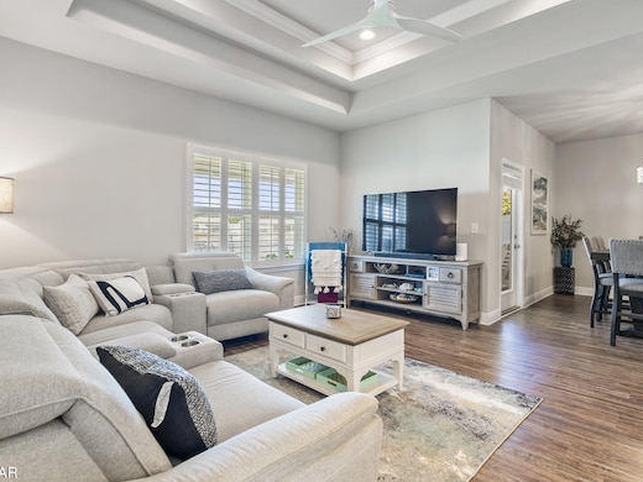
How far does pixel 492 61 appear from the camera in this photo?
143 inches

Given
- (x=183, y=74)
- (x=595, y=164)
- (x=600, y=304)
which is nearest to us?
(x=183, y=74)

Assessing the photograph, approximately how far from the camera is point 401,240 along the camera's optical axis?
5.00 meters

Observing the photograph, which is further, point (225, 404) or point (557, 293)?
point (557, 293)

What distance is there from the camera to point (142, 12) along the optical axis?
312cm

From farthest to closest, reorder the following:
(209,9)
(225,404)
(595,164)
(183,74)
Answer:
(595,164), (183,74), (209,9), (225,404)

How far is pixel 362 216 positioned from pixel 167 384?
195 inches

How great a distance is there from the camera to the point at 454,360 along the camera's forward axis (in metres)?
3.28

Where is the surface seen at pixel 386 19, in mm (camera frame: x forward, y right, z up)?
(2448, 452, 1544)

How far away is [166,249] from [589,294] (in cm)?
705

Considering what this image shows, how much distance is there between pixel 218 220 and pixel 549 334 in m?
4.19

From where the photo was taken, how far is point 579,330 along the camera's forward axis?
4.20 metres

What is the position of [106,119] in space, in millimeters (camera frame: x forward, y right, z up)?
(3736, -2245, 1279)

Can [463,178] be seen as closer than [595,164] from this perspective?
Yes

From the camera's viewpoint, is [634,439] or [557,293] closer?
[634,439]

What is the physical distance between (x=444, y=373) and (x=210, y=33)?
385 cm

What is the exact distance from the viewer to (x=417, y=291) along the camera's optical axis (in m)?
4.70

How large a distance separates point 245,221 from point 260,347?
1.94 metres

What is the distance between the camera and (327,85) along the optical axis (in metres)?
4.74

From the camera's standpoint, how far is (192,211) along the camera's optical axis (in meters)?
4.42

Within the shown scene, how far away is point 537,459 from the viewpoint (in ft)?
6.27

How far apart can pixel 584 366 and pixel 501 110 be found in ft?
10.5

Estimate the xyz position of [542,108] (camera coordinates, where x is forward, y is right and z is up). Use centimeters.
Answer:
(477, 299, 180)
